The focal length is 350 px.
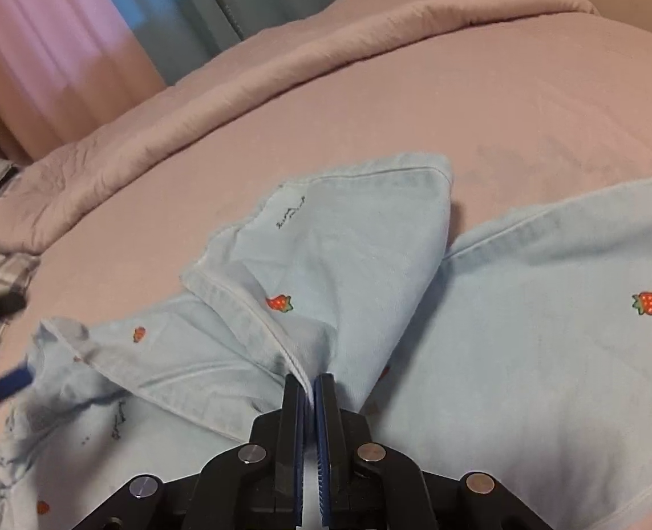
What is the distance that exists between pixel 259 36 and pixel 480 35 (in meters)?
0.861

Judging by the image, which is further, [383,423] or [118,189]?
[118,189]

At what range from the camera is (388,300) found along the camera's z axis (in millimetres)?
152

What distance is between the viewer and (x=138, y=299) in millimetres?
348

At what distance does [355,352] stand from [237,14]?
1.455m

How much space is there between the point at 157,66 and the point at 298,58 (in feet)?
3.155

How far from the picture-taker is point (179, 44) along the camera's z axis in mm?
1144

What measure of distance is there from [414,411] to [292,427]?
86mm

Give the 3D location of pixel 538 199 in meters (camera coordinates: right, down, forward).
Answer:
(0.153, -0.050, 0.221)

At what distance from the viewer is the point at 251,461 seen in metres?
0.071

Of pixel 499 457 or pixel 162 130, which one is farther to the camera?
pixel 162 130

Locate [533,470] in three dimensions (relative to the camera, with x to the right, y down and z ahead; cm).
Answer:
(8.7, 8.2, 11.0)

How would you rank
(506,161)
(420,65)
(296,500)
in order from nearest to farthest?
(296,500) < (506,161) < (420,65)

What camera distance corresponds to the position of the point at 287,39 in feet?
2.771

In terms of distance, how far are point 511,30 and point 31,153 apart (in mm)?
1895

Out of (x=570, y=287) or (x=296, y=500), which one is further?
(x=570, y=287)

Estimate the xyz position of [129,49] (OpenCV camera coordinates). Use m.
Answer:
(-0.789, -0.919, 1.111)

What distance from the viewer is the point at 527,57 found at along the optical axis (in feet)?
1.289

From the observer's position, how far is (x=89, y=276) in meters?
0.467

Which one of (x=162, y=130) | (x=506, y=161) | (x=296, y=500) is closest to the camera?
(x=296, y=500)

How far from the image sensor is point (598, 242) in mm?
151

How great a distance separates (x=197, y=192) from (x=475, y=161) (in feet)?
1.184

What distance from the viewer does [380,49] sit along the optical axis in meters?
0.600
